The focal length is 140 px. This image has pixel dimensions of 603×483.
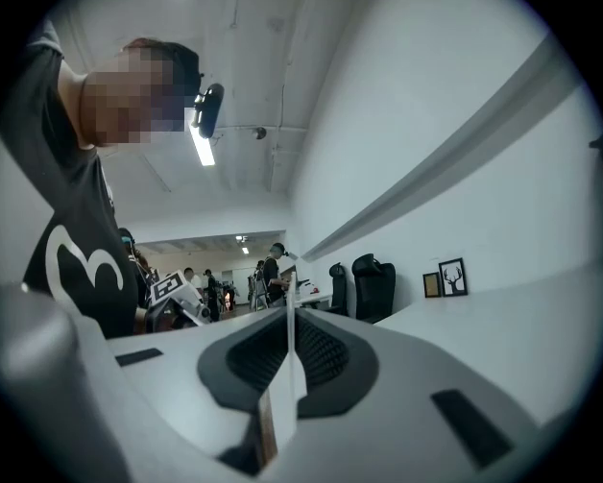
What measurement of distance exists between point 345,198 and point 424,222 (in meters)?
0.698

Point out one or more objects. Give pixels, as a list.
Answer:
- card (285, 393)

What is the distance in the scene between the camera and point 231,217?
2.695 m

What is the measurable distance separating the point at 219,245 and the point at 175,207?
1.976 meters

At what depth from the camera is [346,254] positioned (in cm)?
158.4

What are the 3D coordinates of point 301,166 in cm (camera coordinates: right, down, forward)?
(-0.5, -122.8, 221.9)

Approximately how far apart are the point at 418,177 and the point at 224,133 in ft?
7.638

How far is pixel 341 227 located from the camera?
4.545 feet

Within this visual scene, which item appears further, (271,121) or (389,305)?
(271,121)

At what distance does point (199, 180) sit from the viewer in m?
2.431

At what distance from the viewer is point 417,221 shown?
0.781m

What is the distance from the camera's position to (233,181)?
261.0cm

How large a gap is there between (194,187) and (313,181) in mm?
2579

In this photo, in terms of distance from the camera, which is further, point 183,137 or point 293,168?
point 293,168

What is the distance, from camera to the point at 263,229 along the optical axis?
9.272 feet

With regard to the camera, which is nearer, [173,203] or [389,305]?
[389,305]

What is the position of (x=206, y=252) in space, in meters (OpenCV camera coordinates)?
(-3.086, 0.354, 4.239)

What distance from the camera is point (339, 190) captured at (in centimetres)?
133.7
